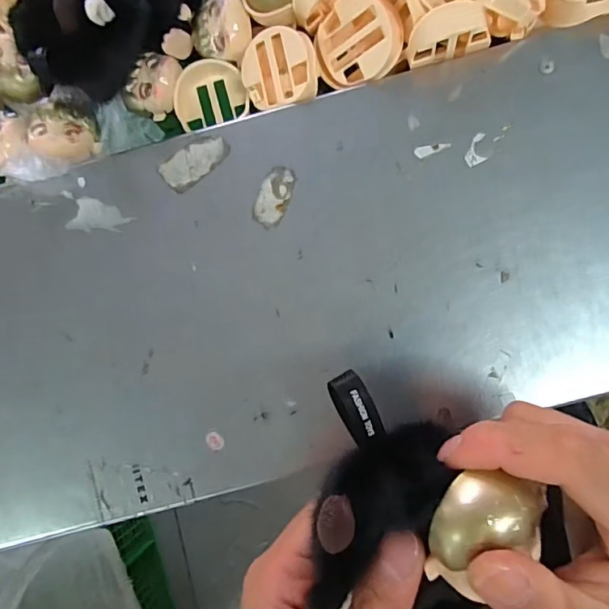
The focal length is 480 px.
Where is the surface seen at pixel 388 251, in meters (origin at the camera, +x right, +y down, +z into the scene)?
(0.055, -0.035, 0.312)

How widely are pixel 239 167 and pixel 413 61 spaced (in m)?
0.138

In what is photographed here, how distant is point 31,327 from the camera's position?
0.334 m

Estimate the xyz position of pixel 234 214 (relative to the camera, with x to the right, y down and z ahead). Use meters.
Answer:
(-0.047, -0.061, 0.327)

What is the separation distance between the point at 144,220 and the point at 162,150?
0.050 metres

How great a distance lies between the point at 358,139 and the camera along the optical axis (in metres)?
0.321

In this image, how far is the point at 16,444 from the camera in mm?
327

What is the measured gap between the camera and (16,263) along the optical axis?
340 millimetres

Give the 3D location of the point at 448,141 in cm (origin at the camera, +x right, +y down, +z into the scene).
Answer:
(9.6, -10.9, 31.5)

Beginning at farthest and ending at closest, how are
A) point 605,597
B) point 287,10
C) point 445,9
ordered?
point 287,10 → point 445,9 → point 605,597

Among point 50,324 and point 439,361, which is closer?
point 439,361

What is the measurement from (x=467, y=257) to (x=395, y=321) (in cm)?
6.2

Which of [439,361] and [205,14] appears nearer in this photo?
[439,361]

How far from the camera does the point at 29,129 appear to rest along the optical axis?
1.181ft

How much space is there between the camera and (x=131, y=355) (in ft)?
1.067

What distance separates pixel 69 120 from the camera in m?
0.359

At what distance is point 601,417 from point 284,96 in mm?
610

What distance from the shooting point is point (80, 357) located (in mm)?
330

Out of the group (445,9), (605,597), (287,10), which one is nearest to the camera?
(605,597)

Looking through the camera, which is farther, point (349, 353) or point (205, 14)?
point (205, 14)

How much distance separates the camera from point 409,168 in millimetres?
315

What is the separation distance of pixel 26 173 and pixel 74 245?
56 millimetres

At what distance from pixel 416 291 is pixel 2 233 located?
0.934 feet
